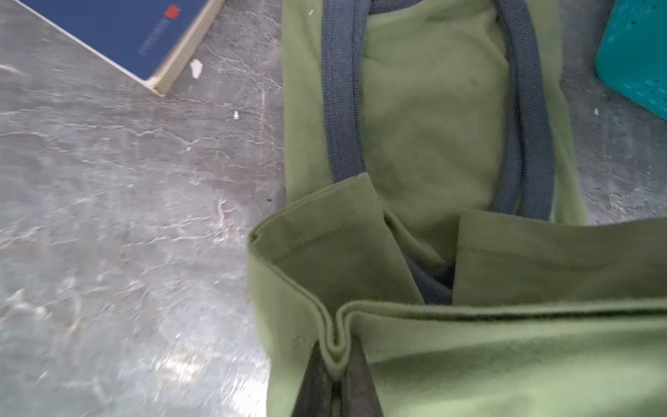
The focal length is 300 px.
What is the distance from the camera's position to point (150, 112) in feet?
0.578

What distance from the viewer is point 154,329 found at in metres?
0.176

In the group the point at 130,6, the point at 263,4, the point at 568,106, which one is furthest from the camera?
the point at 568,106

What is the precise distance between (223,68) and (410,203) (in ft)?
0.452

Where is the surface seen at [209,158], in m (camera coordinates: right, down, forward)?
(-0.073, -0.028, 0.180)

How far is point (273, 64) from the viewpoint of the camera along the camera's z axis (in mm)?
184

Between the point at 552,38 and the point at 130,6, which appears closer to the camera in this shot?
the point at 130,6

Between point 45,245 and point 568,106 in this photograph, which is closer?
point 45,245

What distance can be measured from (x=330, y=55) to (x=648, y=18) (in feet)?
0.591

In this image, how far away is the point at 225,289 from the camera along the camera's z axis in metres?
0.180

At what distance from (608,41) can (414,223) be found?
171 mm

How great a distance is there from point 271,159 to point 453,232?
122 mm

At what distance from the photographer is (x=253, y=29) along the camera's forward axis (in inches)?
7.18

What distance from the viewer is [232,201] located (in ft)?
0.593

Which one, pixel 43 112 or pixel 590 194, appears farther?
pixel 590 194

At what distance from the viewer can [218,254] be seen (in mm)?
180

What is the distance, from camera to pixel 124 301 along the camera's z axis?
0.572 feet

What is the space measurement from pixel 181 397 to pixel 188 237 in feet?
0.274

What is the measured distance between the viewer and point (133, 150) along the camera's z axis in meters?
0.175

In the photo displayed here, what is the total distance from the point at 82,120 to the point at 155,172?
0.049 meters

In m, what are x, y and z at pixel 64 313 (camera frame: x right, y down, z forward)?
(-0.147, 0.054, 0.171)

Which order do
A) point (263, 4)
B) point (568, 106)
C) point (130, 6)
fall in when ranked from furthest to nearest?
1. point (568, 106)
2. point (263, 4)
3. point (130, 6)

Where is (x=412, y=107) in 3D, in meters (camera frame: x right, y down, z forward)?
(0.051, -0.061, 0.193)
